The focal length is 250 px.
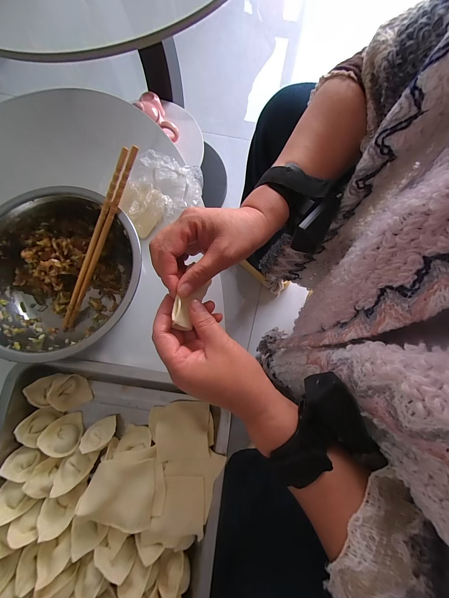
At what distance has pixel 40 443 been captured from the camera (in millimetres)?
272

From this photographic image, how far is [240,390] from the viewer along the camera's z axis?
20.1cm

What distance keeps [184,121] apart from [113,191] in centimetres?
45.3

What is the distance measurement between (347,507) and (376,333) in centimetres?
13.5

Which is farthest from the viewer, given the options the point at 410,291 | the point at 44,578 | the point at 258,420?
the point at 44,578

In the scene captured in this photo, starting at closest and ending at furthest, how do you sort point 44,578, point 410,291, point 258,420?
point 410,291, point 258,420, point 44,578

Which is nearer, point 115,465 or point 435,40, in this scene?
point 435,40

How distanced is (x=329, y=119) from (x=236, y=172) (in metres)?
0.633

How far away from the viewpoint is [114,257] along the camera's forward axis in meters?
0.354

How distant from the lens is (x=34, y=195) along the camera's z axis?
1.006ft

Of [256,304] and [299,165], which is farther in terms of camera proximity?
[256,304]

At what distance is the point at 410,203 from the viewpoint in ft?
0.537

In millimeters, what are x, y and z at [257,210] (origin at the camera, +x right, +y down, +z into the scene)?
(32, -86, 247)

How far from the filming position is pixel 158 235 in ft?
0.772

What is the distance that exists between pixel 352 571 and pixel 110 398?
0.916ft

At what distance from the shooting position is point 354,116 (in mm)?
256

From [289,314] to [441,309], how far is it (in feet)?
1.906

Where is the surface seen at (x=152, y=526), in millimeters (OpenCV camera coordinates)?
(-72, 228, 252)

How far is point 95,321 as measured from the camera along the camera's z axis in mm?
335

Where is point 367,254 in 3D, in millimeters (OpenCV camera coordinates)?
(118, -36, 207)

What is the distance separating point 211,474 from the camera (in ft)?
0.841

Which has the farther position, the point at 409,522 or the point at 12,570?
the point at 12,570

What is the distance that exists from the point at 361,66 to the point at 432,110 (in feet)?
0.330
